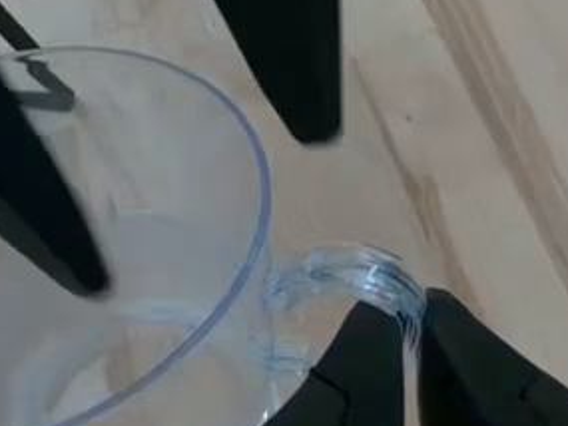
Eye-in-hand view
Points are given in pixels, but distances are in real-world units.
The distance separating the point at <333, 210> and the point at <365, 423> is roughly 9 inches.
In this image, the depth of the point at <272, 156> is roughly 12 inches.
The range from the camera to the point at <433, 40> is 12 inches.
Between the point at <435, 349> and the point at <461, 229>, the one more in the foreground is the point at <435, 349>.
Seen from the camera, the point at <333, 210> lies at a depth of 11 inches.
Of the two, the point at <403, 112> and the point at <365, 423>, the one nearest the camera is the point at <365, 423>.
Going straight from the point at <435, 349> to the point at <433, 40> covers 10 inches.
